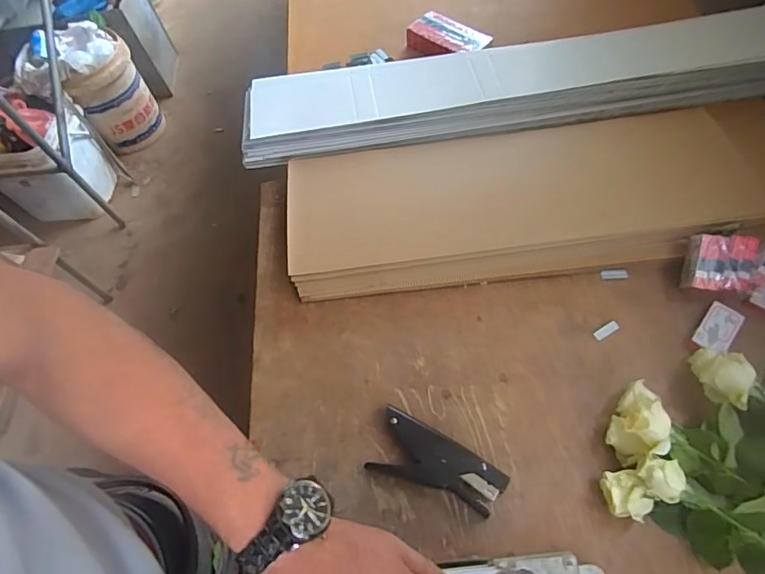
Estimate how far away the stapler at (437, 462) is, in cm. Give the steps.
Opposite edges: (387, 427), (510, 479)
Real span: about 15.0 cm
Apparent span = sqrt((510 - 387)^2 + (479 - 427)^2) = 134 px
Focal length: about 470 px
Distance = focal length * real span / apparent span = 470 * 15.0 / 134 = 52.6 cm
